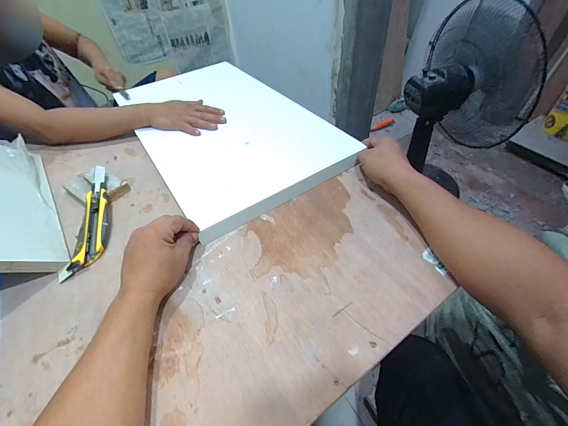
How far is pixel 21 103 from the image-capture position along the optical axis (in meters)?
0.61

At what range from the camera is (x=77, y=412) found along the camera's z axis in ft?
0.77

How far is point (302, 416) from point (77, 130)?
72.7 cm

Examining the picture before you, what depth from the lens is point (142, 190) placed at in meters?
0.53

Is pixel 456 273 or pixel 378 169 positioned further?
pixel 378 169

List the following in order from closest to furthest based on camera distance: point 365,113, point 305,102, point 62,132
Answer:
point 62,132 → point 365,113 → point 305,102

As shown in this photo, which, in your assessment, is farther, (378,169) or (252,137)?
(252,137)

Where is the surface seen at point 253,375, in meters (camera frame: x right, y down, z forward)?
(-0.033, 0.178, 0.303)

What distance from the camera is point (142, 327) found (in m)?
0.30

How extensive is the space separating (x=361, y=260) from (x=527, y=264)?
17.9 cm

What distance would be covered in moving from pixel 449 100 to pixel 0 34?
121.1cm

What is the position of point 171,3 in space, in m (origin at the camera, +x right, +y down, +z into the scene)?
(-0.533, -0.988, 1.307)

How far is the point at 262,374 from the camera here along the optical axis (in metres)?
0.30

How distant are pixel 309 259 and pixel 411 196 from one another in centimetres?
17.5

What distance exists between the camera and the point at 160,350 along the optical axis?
0.33m

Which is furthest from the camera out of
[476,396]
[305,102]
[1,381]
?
[305,102]

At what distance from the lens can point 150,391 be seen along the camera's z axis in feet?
0.98

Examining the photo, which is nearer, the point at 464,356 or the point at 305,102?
the point at 464,356

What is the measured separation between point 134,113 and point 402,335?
67.3 centimetres

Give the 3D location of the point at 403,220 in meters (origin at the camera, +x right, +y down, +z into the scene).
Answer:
(0.188, 0.012, 0.435)

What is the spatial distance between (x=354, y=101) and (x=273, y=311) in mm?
831

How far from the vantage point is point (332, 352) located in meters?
0.31

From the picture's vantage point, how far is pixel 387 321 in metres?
0.33
